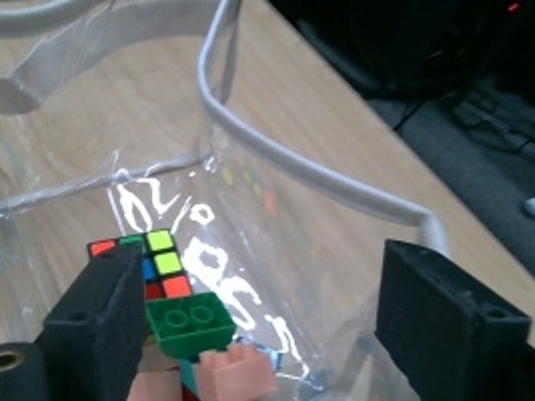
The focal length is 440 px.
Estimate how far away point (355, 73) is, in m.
1.678
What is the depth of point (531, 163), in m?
1.630
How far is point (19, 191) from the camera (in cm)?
35.5
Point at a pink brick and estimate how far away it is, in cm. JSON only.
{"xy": [237, 373], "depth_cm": 21.0}
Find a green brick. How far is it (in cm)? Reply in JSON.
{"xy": [191, 323], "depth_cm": 25.0}
